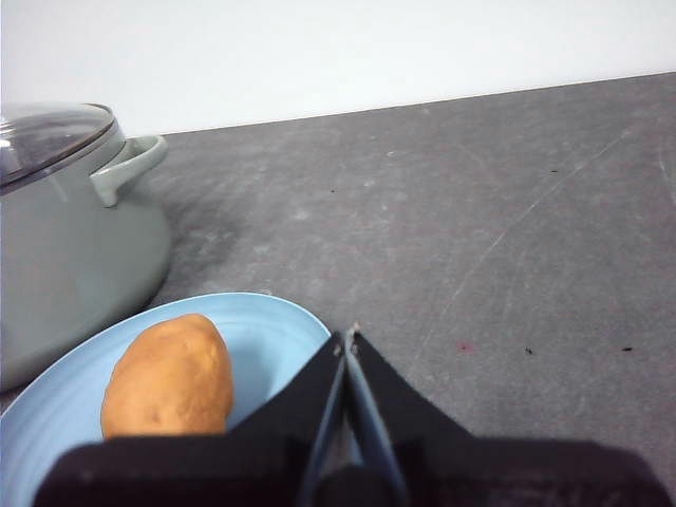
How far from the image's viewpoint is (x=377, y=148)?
60.6 cm

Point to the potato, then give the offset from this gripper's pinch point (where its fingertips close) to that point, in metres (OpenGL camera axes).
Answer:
[171,374], offset (-0.086, -0.034, -0.101)

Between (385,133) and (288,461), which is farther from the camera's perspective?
(385,133)

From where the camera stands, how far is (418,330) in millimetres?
315

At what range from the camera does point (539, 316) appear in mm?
305

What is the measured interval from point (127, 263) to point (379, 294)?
0.604 ft

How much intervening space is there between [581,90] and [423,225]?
1.281 feet

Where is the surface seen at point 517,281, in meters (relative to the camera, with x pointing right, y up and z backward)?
(0.121, -0.021, -0.338)

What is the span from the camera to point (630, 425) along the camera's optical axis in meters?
0.234

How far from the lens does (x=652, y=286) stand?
0.309 m

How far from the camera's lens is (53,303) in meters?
0.303

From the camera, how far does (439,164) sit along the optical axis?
531 millimetres

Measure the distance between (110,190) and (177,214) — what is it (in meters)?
0.218

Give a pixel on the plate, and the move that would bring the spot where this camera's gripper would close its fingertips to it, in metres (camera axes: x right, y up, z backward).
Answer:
(265, 326), offset (-0.056, -0.026, -0.197)

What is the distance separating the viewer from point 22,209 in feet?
0.925

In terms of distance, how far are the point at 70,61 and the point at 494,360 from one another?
0.831m

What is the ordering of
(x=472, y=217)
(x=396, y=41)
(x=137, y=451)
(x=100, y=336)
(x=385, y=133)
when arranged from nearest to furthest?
(x=137, y=451)
(x=100, y=336)
(x=472, y=217)
(x=385, y=133)
(x=396, y=41)

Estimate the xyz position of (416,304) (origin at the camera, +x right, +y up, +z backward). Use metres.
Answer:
(0.050, -0.037, -0.337)

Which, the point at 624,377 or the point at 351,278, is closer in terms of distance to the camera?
the point at 624,377
